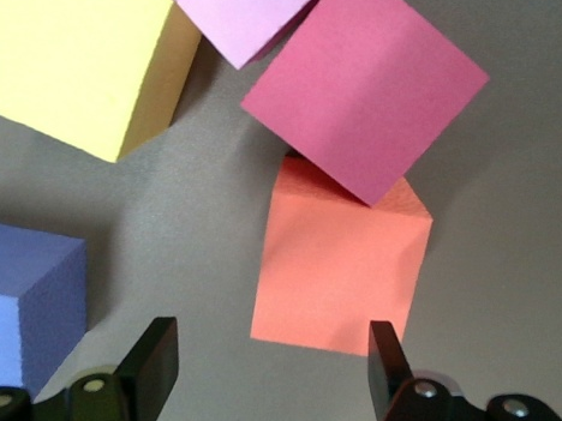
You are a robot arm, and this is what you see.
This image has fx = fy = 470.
How far sideways must you move the gripper to be aligned with the orange block at pixel 336,268?
[a] left by 24 millimetres
[b] right by 24 millimetres
Answer: b
Move the jaws to point at the dark pink block at pixel 364,84: how far each way?
[a] right by 31 millimetres and down by 94 millimetres
[b] left by 31 millimetres and up by 94 millimetres
[c] left by 31 millimetres and down by 94 millimetres
[d] right by 31 millimetres and up by 94 millimetres
Answer: d
Approach-axis distance from fingertips to the orange block at pixel 336,268, please.
Answer: 13 millimetres
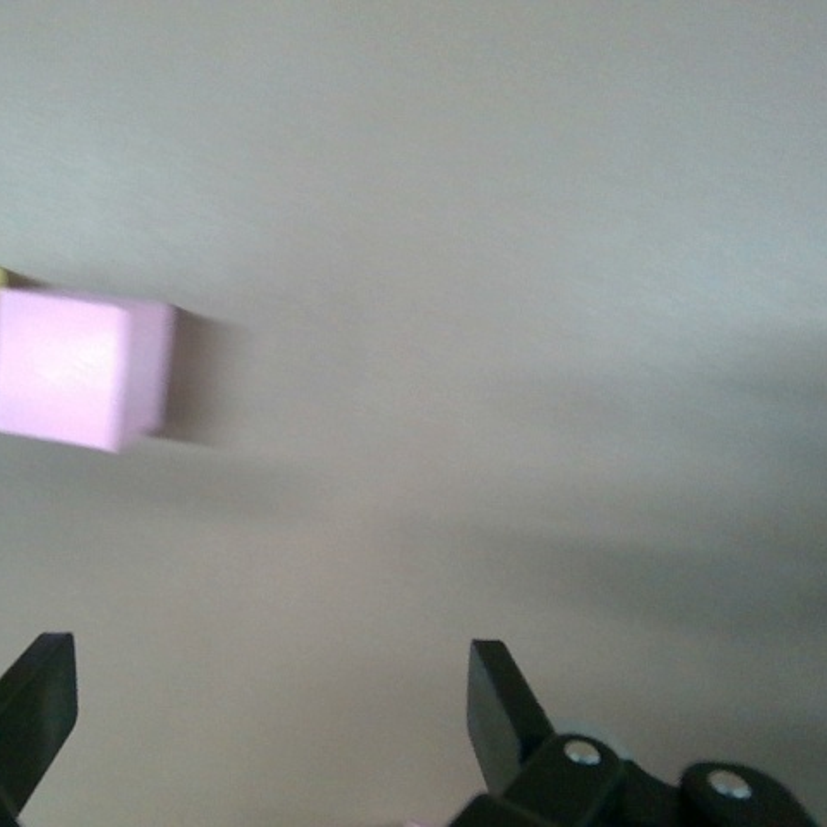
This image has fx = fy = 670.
How far sideways must you move the gripper to be aligned with the pink block?
[a] right by 93 millimetres
[b] left by 93 millimetres
Answer: b
Approach-axis distance from fingertips to the pink block, please.
[a] 88 millimetres
[b] 59 millimetres
[c] 39 millimetres
[d] 133 millimetres
Answer: d
